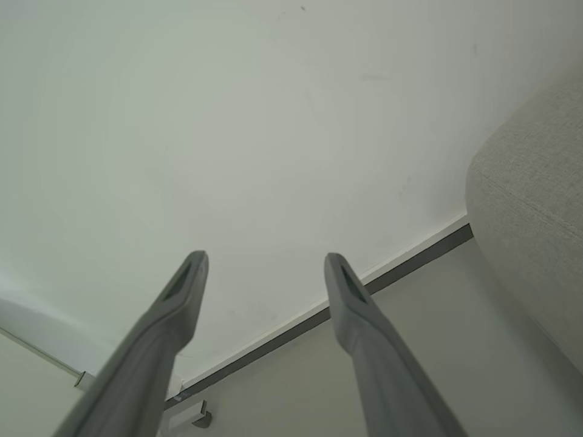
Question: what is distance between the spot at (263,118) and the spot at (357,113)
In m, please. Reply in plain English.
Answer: The distance of the spot at (263,118) from the spot at (357,113) is about 0.179 metres.

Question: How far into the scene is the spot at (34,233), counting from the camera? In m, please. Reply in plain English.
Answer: Looking through the camera, the spot at (34,233) is about 0.699 metres away.

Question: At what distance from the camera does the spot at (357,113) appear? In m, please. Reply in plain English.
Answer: The estimated depth of the spot at (357,113) from the camera is 0.588 metres.

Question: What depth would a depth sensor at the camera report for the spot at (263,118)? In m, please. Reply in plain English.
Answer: The range from the camera to the spot at (263,118) is 0.587 metres.

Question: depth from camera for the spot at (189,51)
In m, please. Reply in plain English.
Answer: In this image, the depth of the spot at (189,51) is roughly 0.532 metres.

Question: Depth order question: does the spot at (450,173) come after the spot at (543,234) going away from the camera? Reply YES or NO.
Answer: YES

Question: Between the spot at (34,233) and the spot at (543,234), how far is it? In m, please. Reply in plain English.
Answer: The distance from the spot at (543,234) to the spot at (34,233) is 0.982 metres.

